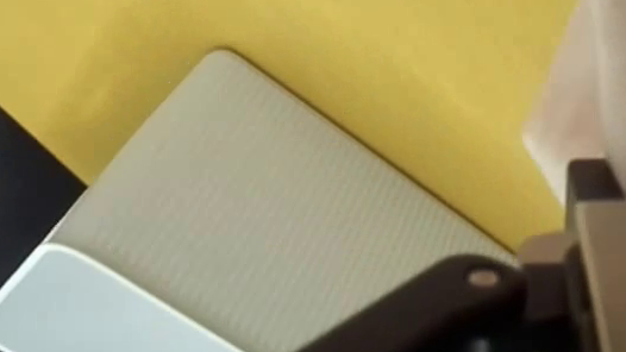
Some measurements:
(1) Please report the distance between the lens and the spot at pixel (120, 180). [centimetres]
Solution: Around 51.7 cm.
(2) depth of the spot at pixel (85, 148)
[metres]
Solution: 0.842 m.
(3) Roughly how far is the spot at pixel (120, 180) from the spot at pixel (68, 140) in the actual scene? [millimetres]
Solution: That's roughly 348 mm.
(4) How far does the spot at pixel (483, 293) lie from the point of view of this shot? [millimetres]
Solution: 115 mm, roughly.
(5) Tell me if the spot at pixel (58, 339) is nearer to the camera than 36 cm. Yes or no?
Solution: no
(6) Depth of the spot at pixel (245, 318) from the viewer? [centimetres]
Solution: The camera is 51.3 cm from the spot at pixel (245, 318).
